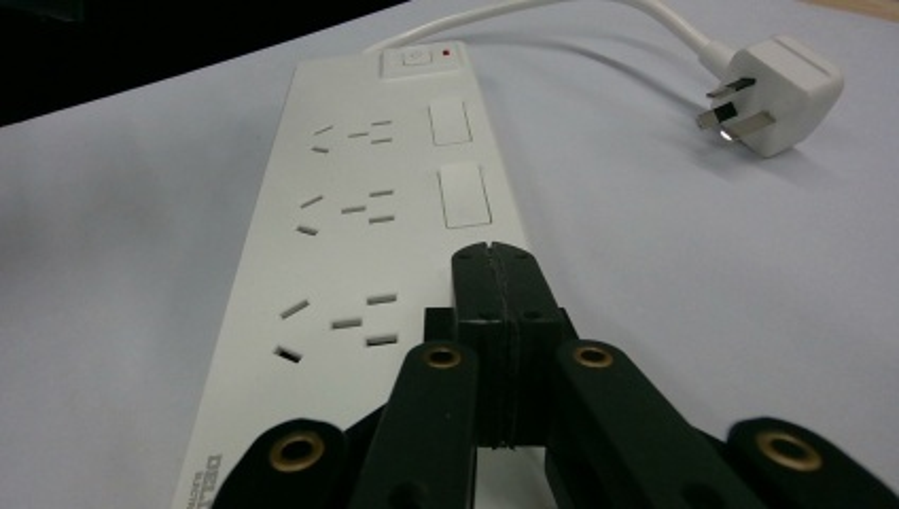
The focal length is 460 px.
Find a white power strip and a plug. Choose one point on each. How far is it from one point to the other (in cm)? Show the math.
White power strip: pixel (384, 194), depth: about 15.2 cm
Plug: pixel (774, 96), depth: about 16.7 cm
Gap across the image: about 14.6 cm
Depth gap = 16.7 - 15.2 = 1.5 cm
Distance = sqrt(gap across the image^2 + depth gap^2) = sqrt(14.6^2 + 1.5^2) = 14.7 cm
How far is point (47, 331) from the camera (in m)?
0.156
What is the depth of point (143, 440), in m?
0.126
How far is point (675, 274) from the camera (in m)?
0.148
